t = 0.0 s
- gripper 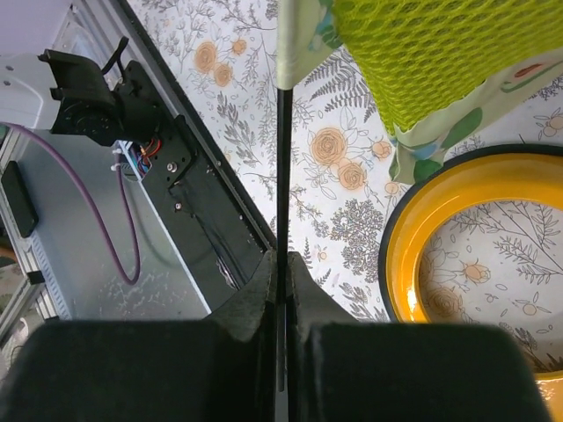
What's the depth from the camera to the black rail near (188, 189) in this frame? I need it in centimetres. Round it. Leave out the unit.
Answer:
47
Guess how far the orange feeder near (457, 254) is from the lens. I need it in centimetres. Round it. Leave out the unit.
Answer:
31
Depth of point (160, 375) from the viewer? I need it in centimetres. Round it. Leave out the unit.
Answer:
3
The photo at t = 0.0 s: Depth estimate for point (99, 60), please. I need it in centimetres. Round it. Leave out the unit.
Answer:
56
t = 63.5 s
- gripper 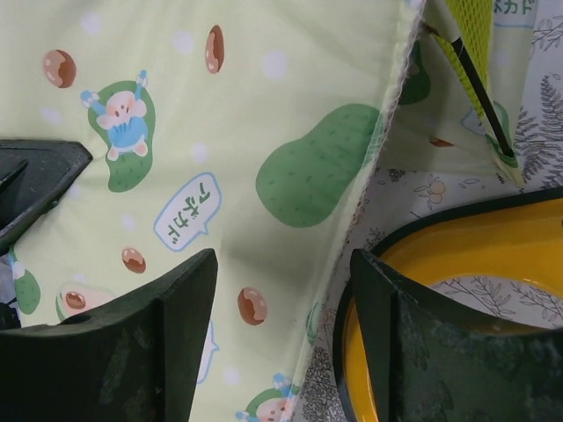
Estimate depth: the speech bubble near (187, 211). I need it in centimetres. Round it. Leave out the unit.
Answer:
16
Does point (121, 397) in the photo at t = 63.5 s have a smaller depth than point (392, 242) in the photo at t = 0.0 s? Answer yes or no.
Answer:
Yes
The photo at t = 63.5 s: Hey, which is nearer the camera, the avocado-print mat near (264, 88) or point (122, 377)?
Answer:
point (122, 377)
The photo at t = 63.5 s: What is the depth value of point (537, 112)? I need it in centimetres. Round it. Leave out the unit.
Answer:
22
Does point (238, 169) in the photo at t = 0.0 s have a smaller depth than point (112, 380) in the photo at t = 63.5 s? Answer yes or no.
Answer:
No
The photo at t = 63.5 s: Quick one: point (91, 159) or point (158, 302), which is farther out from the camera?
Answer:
point (91, 159)
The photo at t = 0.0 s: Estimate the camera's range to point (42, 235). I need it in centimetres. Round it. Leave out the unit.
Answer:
71
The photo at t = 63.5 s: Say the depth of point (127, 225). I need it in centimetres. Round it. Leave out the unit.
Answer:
18
